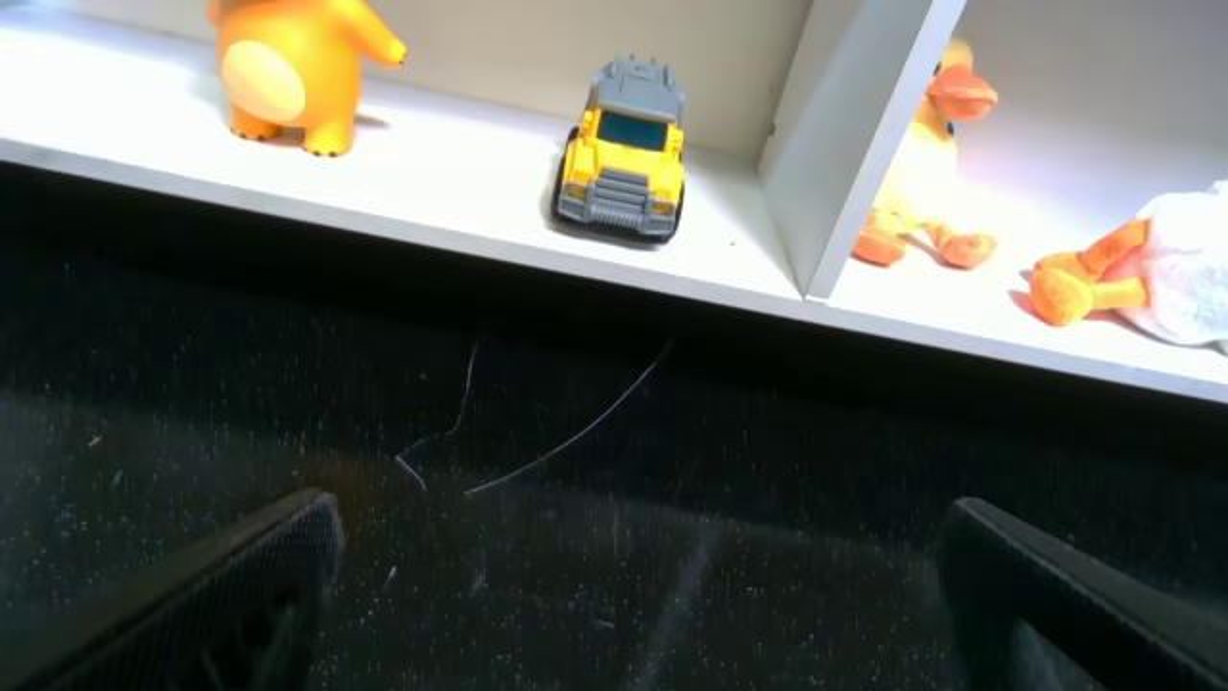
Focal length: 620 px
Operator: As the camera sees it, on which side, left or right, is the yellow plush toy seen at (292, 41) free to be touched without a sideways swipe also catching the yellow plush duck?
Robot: left
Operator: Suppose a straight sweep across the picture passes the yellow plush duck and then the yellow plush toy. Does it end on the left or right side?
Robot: left
